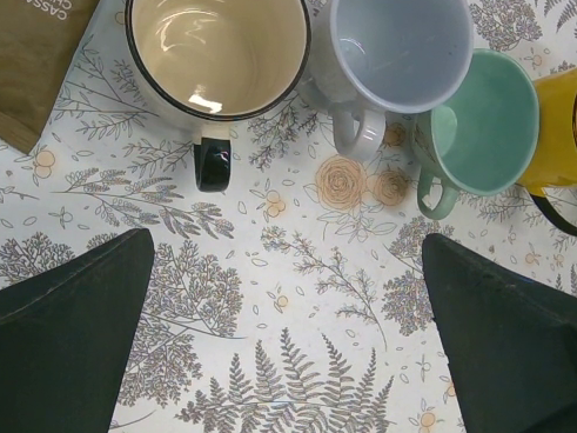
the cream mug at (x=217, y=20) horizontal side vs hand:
left
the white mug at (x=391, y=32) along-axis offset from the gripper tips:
17.3 cm
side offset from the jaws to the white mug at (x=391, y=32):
right 6.3 cm
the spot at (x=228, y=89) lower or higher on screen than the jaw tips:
higher
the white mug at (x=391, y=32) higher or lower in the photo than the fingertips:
higher
